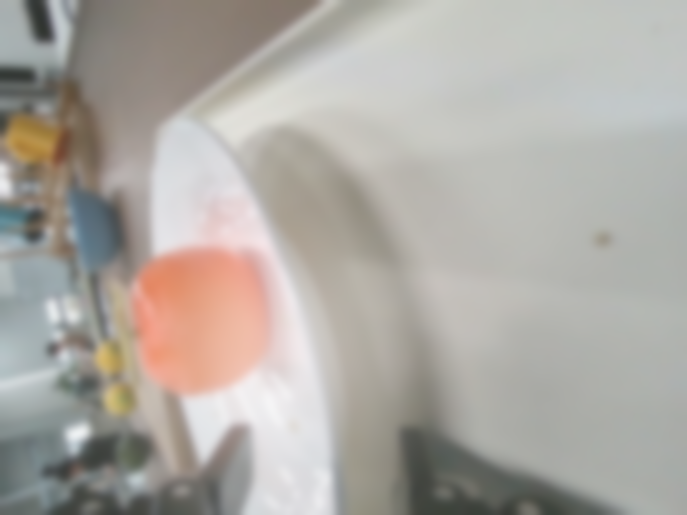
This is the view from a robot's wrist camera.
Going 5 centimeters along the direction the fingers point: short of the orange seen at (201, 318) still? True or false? False.
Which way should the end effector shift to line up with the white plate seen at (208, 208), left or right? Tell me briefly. Left, as far as I can tell.
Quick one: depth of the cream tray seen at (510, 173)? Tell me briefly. Maybe 10.0 centimeters.
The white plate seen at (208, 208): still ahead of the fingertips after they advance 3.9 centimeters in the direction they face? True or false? True.
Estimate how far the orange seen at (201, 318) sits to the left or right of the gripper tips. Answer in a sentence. My estimate is 5.3 centimeters to the left.
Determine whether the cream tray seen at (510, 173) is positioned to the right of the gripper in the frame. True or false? True.
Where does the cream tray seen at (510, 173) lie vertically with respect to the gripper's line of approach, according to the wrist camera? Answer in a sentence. Move 9.0 centimeters up.
